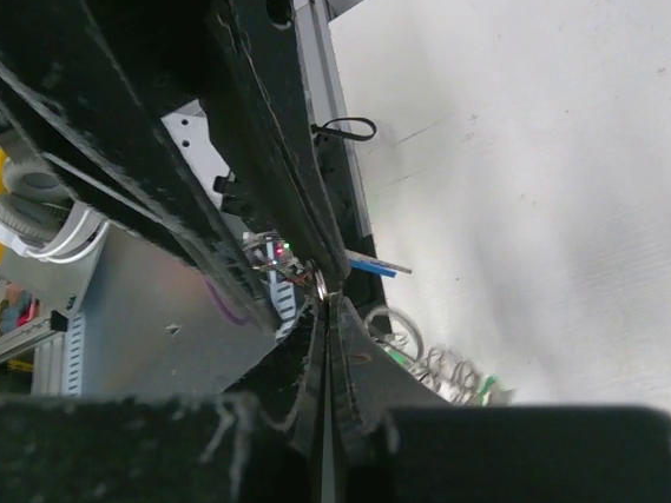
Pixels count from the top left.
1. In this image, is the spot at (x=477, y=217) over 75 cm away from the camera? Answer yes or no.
No
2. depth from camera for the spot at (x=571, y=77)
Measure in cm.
42.3 cm
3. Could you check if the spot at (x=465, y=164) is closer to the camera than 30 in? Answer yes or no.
Yes
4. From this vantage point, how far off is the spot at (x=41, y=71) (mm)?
94 mm
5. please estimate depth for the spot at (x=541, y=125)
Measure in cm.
42.5 cm
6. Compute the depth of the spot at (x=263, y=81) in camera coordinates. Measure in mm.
126 mm
